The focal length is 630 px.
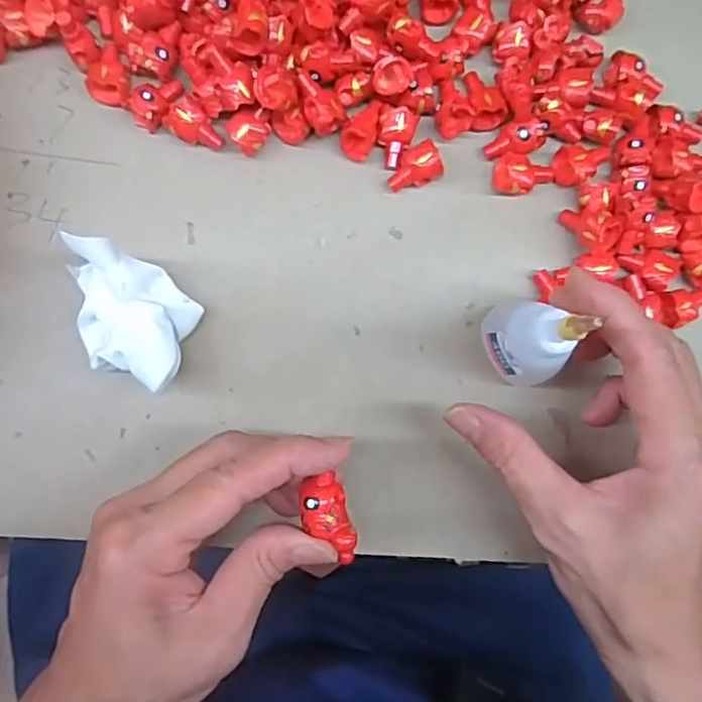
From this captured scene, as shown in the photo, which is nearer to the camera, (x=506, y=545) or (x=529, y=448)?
(x=529, y=448)

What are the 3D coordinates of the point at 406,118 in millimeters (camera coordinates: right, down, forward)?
(24, -101, 274)

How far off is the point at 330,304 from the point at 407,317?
35 mm

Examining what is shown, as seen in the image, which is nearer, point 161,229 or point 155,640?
point 155,640

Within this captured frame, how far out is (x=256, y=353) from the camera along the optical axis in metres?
0.28

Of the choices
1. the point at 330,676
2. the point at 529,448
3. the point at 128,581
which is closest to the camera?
the point at 128,581

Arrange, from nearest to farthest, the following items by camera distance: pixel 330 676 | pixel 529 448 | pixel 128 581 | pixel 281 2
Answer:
pixel 128 581, pixel 529 448, pixel 281 2, pixel 330 676

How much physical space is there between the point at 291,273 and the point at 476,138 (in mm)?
104

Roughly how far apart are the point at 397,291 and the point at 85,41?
172mm

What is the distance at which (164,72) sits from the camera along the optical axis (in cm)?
27.4

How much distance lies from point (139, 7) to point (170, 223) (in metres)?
0.09

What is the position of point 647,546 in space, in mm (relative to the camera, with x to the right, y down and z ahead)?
(98, 65, 210)

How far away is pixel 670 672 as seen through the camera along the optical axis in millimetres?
223

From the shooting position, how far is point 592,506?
0.22 m

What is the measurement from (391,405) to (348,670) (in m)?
0.19

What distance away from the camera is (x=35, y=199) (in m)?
0.28

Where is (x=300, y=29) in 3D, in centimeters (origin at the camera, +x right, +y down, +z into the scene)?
(-2.2, -13.6, 26.6)

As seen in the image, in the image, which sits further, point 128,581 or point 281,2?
point 281,2

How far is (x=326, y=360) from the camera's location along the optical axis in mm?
278

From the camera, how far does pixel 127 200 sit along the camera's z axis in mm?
281

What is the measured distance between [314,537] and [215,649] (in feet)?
0.16

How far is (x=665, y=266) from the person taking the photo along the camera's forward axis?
27.2 centimetres

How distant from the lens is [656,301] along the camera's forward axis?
0.27 meters
